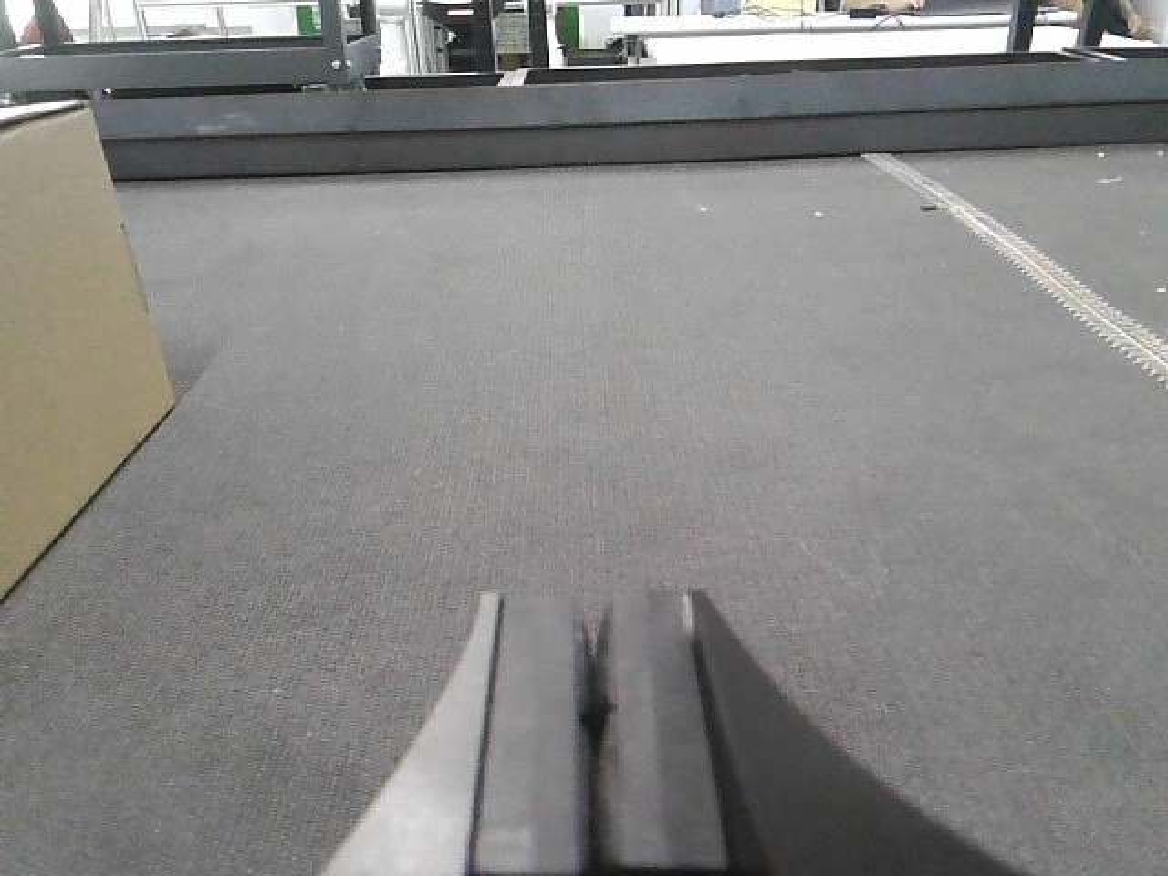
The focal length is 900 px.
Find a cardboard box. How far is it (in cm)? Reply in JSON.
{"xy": [64, 349], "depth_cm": 39.8}
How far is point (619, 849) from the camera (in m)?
0.07
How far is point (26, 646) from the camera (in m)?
0.32
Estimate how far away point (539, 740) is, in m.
0.09
